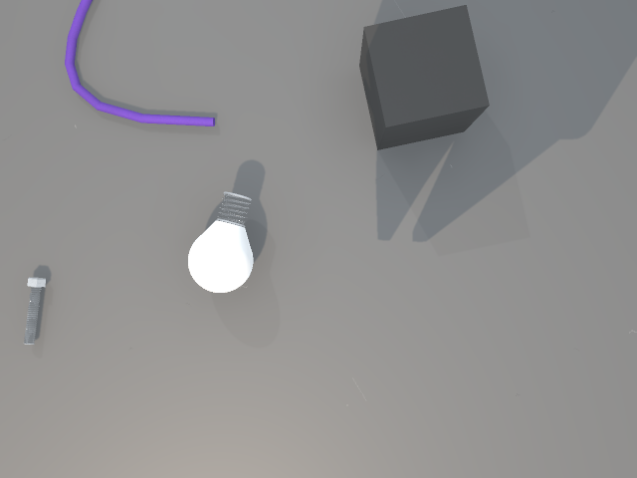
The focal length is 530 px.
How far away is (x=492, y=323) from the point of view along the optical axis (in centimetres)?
26.0

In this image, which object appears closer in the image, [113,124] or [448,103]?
[448,103]

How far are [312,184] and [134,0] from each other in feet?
0.433

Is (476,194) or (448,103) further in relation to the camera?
(476,194)

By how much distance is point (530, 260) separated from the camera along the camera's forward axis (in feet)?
0.857

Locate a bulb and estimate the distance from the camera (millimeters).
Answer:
(223,249), 237 millimeters

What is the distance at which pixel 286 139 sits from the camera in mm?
268

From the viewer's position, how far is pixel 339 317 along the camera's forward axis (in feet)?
0.861

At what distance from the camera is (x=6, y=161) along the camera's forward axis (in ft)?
0.891

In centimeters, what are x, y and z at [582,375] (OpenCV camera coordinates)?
(12.8, 6.6, 25.8)

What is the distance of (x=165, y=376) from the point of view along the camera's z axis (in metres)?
0.264

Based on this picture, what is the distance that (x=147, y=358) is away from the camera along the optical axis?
0.264m

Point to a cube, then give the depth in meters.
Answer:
[422, 77], 0.223 meters

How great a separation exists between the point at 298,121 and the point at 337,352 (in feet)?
0.381

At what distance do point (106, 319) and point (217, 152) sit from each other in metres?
0.100

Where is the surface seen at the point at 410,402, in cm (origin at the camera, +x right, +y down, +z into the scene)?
(4.5, 8.0, 25.9)

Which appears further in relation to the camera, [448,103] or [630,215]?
[630,215]

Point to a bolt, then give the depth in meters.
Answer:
(33,308), 0.262 meters

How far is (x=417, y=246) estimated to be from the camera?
263mm

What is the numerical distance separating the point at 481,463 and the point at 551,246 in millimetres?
110
